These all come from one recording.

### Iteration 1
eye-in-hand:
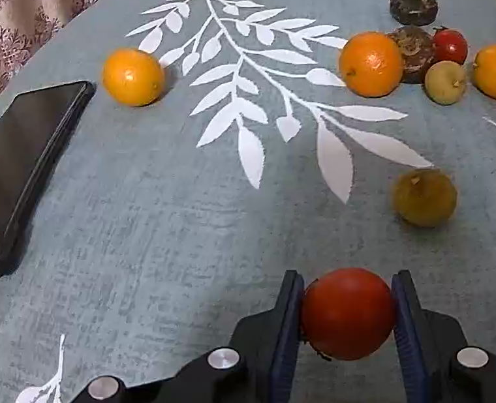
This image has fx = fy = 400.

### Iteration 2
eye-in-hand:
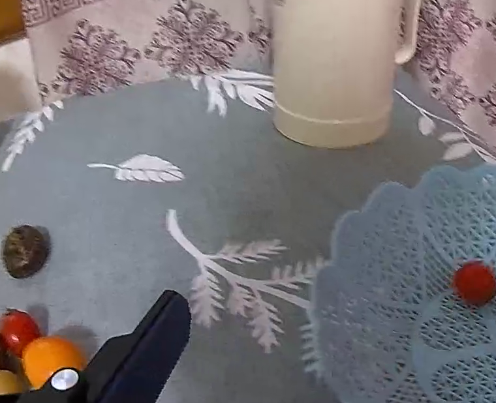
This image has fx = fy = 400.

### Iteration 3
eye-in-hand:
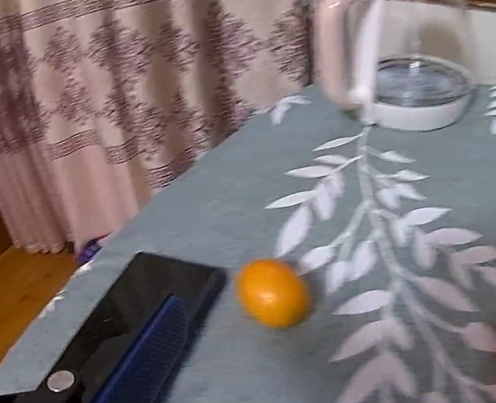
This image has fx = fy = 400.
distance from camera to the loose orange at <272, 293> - 23 cm
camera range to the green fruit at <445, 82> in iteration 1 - 21 cm
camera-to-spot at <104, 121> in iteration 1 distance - 25 cm
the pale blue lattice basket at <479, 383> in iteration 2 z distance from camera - 17 cm
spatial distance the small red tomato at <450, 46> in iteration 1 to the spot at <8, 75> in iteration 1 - 86 cm
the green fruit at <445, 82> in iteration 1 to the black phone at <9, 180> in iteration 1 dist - 26 cm
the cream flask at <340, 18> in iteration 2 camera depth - 31 cm
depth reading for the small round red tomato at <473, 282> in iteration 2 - 21 cm
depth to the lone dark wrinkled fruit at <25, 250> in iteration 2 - 28 cm
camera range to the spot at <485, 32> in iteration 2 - 60 cm
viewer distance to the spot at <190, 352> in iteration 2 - 22 cm
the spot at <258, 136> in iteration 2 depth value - 40 cm
